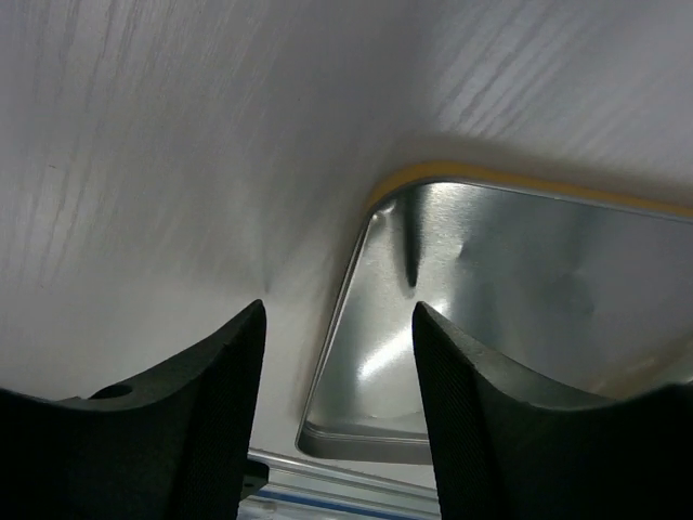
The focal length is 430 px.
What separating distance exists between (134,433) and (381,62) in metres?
0.088

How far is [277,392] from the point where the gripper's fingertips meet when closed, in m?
0.077

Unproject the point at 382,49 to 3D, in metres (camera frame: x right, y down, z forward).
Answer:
(0.008, -0.048, 0.095)

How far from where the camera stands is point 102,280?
148 millimetres

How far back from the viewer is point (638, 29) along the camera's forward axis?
92 mm

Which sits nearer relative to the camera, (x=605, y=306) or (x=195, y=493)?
(x=195, y=493)

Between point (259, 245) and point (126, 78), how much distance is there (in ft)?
0.192

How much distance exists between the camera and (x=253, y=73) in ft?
0.323

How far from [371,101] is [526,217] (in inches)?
2.38

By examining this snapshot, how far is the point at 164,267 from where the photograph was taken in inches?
5.64

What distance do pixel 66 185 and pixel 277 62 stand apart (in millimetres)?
72

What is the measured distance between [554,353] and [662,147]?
3.88 inches

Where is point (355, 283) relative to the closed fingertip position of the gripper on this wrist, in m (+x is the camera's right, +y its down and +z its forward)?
(0.006, -0.011, 0.000)

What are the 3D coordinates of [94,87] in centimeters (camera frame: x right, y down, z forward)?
(-6.0, -4.2, 10.0)

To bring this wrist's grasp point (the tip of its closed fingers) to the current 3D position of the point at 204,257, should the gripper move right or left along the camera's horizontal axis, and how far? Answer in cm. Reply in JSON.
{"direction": "left", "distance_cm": 4.4}

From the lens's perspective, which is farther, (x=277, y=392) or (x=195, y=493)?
(x=277, y=392)

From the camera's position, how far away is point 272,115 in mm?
106

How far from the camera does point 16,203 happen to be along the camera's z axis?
12.4cm

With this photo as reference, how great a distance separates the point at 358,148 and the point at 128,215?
2.85 inches

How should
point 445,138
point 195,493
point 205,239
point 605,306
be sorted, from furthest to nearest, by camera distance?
point 605,306 > point 205,239 > point 445,138 > point 195,493

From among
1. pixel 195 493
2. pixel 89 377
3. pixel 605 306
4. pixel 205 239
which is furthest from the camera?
pixel 89 377

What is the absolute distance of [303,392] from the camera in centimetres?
20.4

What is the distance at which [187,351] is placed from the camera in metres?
0.100

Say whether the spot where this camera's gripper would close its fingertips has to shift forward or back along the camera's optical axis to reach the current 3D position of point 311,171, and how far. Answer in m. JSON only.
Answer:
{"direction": "back", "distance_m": 0.032}

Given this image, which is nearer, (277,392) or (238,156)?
(238,156)

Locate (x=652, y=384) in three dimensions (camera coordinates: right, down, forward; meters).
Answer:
(0.146, 0.058, 0.202)

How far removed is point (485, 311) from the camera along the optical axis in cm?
16.1
